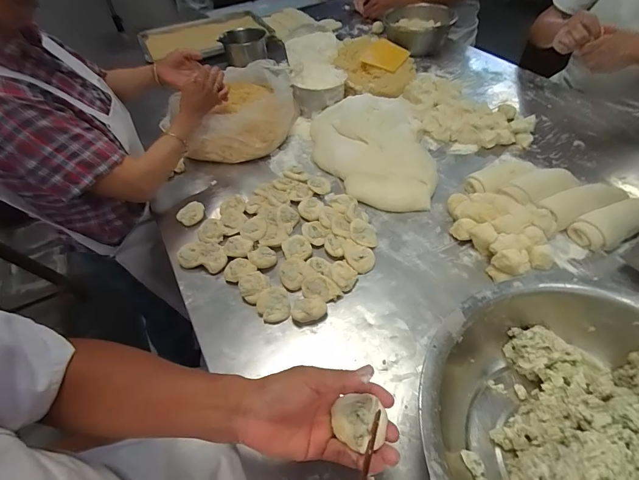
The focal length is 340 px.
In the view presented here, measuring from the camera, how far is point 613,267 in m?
0.624

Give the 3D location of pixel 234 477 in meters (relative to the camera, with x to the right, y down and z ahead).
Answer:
(-0.119, 0.331, 0.481)

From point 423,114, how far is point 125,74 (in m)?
0.756

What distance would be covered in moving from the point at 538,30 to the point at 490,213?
0.910 m

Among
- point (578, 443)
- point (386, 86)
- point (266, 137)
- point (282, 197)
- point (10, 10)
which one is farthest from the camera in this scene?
point (386, 86)

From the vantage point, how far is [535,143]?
2.786ft

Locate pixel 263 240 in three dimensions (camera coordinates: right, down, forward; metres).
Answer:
(-0.109, 0.002, 0.666)

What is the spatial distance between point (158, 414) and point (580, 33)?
1205 millimetres

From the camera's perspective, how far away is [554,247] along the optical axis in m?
0.643

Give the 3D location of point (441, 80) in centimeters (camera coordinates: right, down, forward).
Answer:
(38.0, -49.5, 107.0)

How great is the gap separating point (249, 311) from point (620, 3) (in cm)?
133.9

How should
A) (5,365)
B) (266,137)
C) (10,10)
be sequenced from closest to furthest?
(5,365) → (10,10) → (266,137)

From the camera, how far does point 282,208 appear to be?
0.703 metres

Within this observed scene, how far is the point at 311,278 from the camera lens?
588 millimetres

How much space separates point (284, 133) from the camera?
0.838 meters

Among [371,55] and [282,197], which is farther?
[371,55]

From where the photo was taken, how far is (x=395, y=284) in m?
0.605

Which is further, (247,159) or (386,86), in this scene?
(386,86)

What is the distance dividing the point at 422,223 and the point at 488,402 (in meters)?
0.338

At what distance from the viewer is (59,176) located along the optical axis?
582 millimetres

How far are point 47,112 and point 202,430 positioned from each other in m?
0.548

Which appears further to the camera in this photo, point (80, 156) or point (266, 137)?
point (266, 137)

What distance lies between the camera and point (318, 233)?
0.669 m
